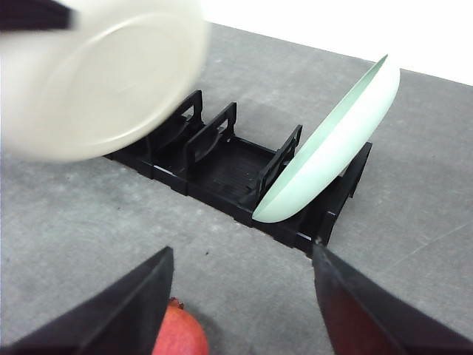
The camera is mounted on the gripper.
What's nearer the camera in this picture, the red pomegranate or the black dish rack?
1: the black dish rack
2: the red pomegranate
2
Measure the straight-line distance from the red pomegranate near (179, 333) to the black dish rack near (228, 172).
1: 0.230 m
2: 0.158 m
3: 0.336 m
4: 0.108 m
1
